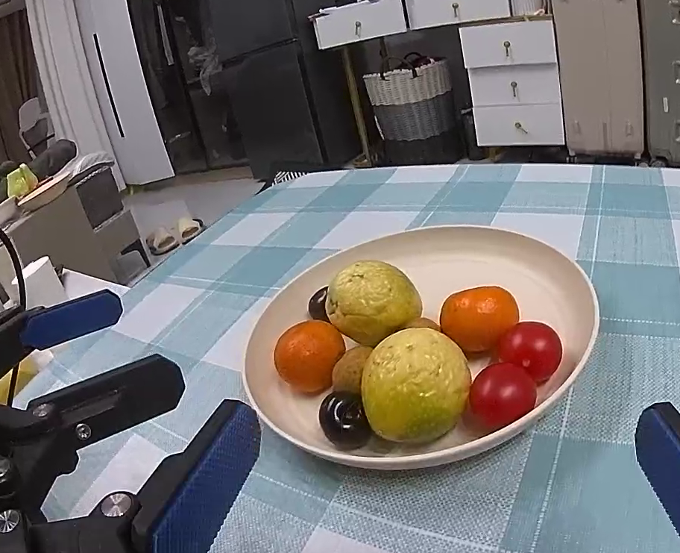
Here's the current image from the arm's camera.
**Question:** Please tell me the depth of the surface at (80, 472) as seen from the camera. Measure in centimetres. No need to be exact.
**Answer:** 25

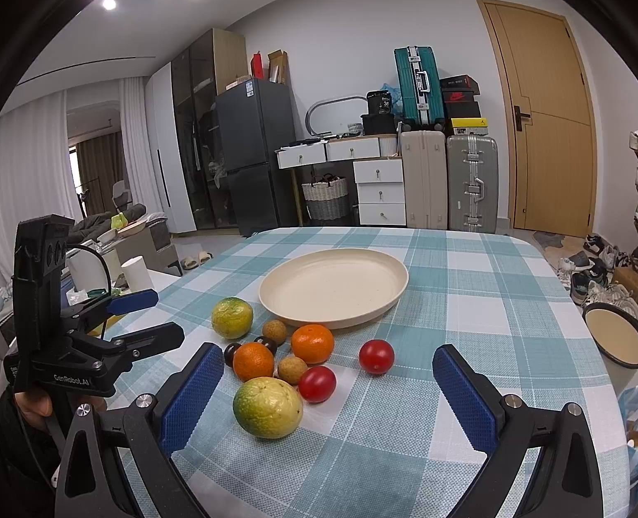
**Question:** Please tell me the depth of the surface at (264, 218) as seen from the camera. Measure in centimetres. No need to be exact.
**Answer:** 226

